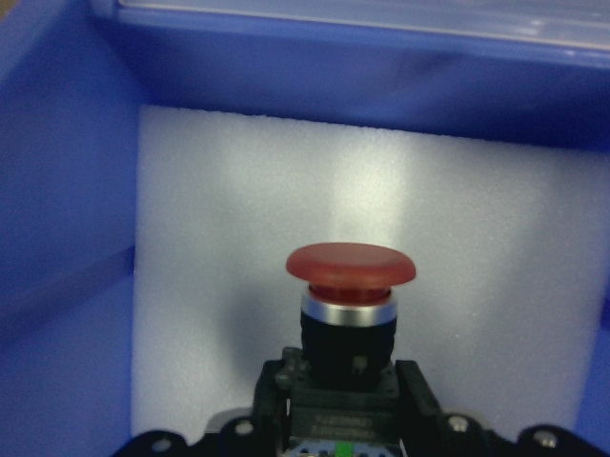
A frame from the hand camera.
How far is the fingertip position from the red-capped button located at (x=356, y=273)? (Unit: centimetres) around 5.4 cm
